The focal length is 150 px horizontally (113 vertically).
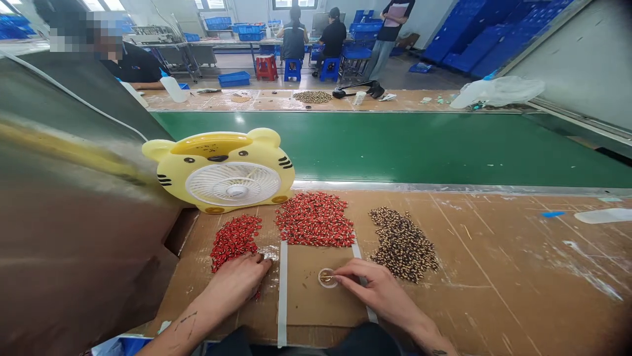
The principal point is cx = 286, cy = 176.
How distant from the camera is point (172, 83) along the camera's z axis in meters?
0.82

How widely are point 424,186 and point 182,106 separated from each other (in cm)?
127.0

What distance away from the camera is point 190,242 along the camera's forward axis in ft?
1.25

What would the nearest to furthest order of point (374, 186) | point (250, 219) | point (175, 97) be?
point (250, 219) → point (374, 186) → point (175, 97)

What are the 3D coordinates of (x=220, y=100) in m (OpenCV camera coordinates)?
(-0.403, -0.618, 0.948)

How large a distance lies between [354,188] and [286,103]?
771 mm

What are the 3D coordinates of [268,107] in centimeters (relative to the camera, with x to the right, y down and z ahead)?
(-10.2, -52.8, 88.6)

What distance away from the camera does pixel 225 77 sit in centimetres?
273.2

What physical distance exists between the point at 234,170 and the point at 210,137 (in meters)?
0.13

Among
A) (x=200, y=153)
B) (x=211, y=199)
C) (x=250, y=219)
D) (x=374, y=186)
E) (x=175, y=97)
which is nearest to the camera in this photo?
(x=200, y=153)

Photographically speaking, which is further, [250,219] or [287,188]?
[250,219]

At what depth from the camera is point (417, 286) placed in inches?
12.55

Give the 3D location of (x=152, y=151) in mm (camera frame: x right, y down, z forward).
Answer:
(-196, -50, 226)

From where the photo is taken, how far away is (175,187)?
0.29 m

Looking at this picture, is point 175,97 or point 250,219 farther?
point 175,97

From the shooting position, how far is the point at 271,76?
2.87 m

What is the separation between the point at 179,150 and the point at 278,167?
0.516ft

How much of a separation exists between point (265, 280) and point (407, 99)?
1.32 meters

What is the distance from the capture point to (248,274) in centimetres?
25.7

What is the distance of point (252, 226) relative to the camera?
1.302 feet

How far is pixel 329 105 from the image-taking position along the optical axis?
87.9 centimetres

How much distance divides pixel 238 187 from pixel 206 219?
21.1 centimetres

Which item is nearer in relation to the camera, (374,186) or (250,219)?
(250,219)
